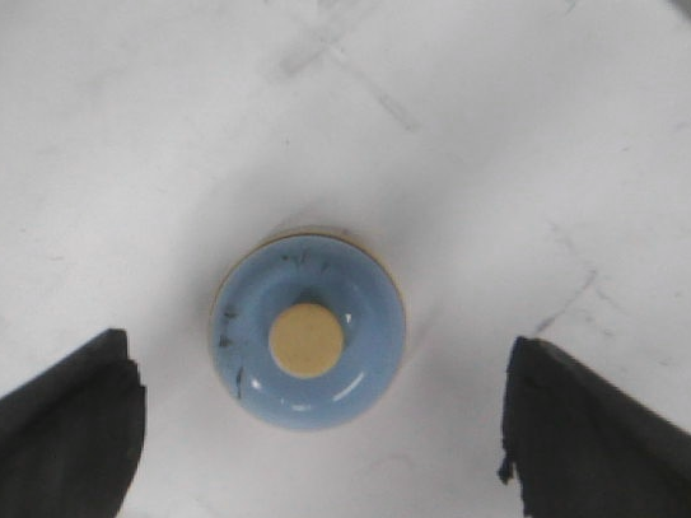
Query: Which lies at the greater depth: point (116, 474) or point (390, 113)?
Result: Point (390, 113).
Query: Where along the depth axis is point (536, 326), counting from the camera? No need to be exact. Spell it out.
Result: Twenty-one centimetres.
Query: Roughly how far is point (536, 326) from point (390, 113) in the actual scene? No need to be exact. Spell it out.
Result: Nine centimetres.
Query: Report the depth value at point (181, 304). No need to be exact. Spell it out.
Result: Twenty centimetres.
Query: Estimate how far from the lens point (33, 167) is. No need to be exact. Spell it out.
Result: Twenty centimetres.
